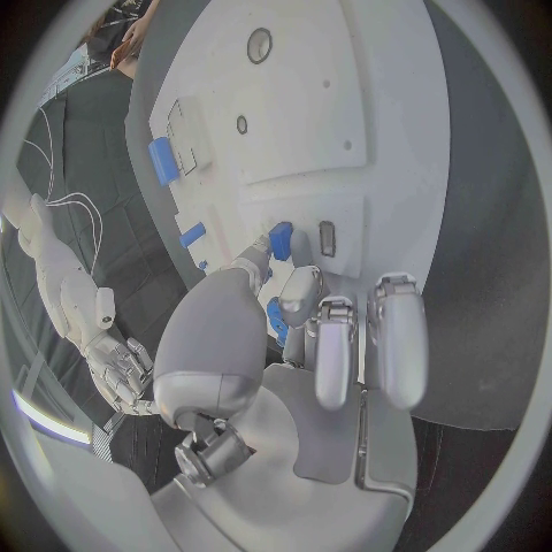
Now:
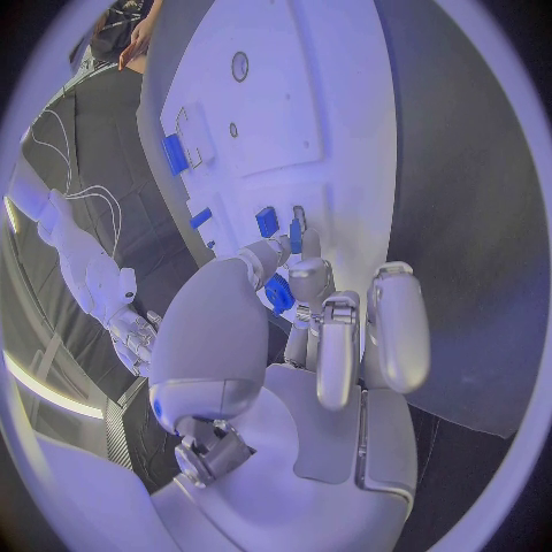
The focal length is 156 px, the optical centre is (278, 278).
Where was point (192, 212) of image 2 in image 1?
[181, 227]
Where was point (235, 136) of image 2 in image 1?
[243, 132]
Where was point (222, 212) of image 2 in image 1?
[217, 227]
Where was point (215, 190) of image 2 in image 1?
[210, 202]
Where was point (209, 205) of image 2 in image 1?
[203, 219]
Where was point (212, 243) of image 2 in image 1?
[204, 263]
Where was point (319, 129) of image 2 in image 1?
[365, 128]
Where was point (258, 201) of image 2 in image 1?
[268, 215]
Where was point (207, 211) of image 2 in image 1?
[200, 226]
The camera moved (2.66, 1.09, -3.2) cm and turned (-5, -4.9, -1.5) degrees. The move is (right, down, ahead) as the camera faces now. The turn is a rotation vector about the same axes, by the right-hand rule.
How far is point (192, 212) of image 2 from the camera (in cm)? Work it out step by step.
Same point in image 1: (181, 227)
Lens distortion: too large to triangulate
Depth by eye ~ 31.5 cm
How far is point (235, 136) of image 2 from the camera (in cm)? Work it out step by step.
Same point in image 1: (243, 132)
Lens distortion: too large to triangulate
Depth by eye ~ 12.8 cm
